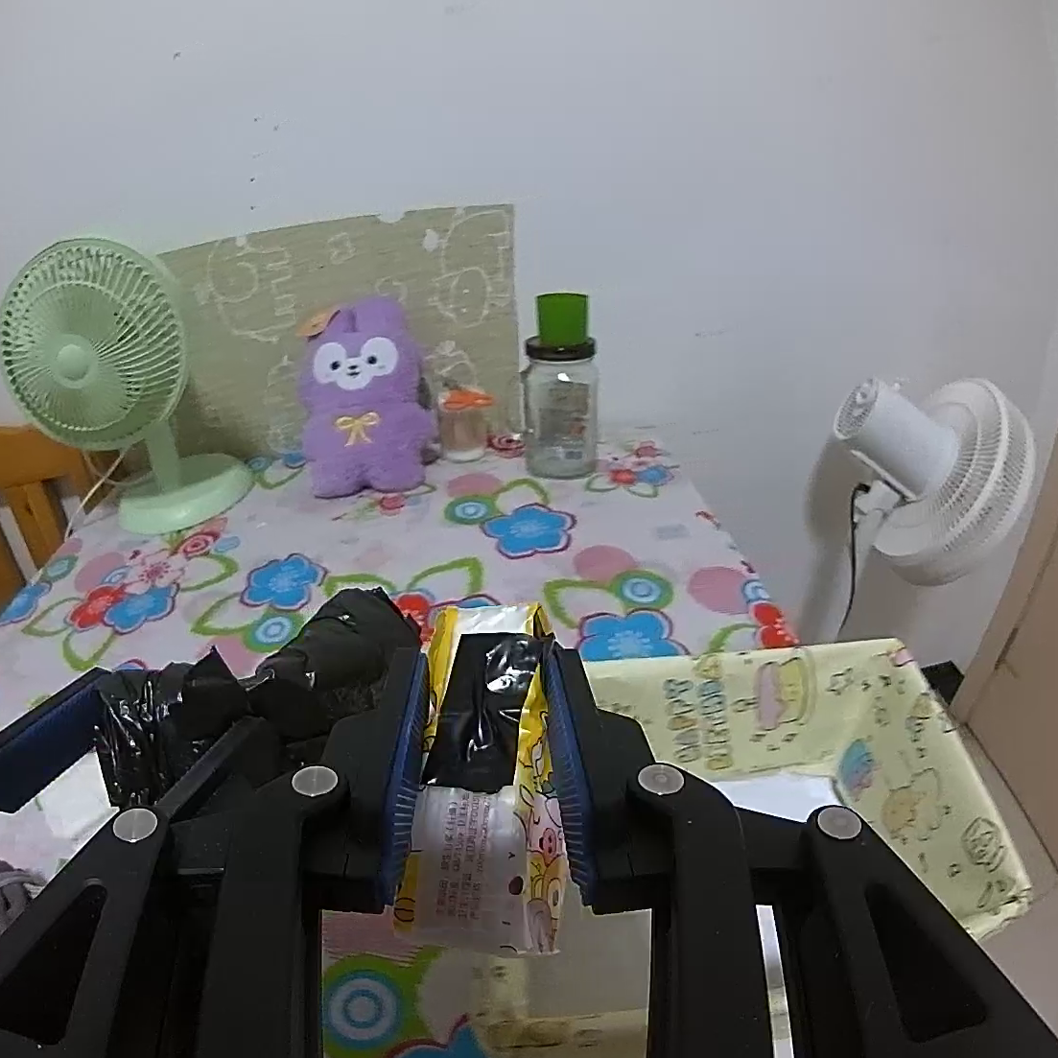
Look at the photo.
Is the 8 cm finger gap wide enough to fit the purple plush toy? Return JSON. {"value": false}
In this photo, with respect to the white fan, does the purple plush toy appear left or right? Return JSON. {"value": "left"}
